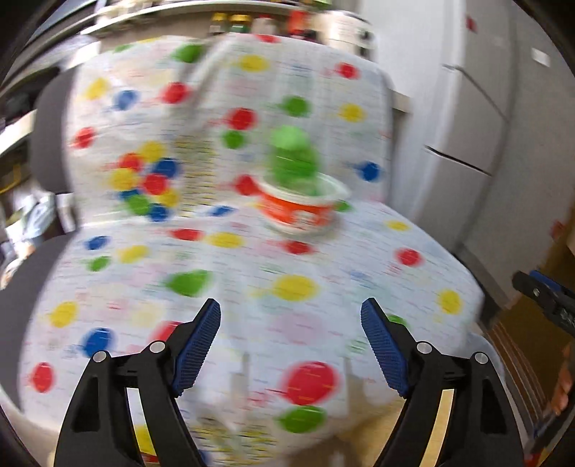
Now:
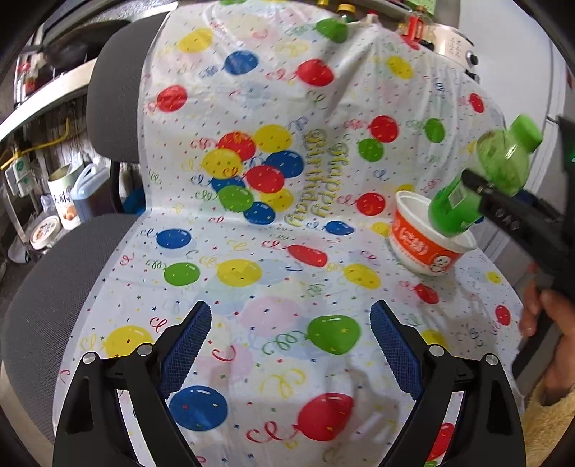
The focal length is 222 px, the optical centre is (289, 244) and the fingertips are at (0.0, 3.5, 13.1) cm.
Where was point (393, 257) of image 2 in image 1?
[264, 223]
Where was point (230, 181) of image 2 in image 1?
[131, 191]
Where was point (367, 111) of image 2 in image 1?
[223, 109]
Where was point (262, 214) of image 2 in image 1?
[158, 213]
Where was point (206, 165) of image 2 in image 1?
[114, 183]
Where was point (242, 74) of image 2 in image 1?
[127, 108]
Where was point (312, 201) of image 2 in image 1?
[195, 194]
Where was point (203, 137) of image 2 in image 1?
[109, 162]
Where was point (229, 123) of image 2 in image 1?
[123, 147]
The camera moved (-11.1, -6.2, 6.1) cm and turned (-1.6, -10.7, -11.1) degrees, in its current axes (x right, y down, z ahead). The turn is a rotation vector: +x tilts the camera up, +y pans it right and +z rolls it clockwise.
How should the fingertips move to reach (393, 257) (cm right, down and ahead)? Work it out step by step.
Match in image 1: (264, 223)
Lens distortion: too large to triangulate
Depth by eye: about 29.6 cm
Right of the camera: about 15.1 cm
Down from the camera: about 1.9 cm
From the fingertips = (right, down, depth) - fingertips = (15.1, 1.9, 29.6) - (0.0, 3.5, 13.1) = (15.1, -1.6, 16.5) cm
If I closed now, would that point be between the fingertips? no
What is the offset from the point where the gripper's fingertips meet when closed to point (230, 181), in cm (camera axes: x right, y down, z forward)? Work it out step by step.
Match in image 1: (131, 191)
Lens distortion: too large to triangulate
Depth by eye: about 29.5 cm
Right of the camera: about -8.3 cm
Down from the camera: about -8.9 cm
From the fingertips = (right, down, depth) - fingertips = (-8.3, -8.9, 29.5) - (0.0, 3.5, 13.1) = (-8.3, -12.4, 16.4) cm
If I closed now, would that point be between the fingertips? no
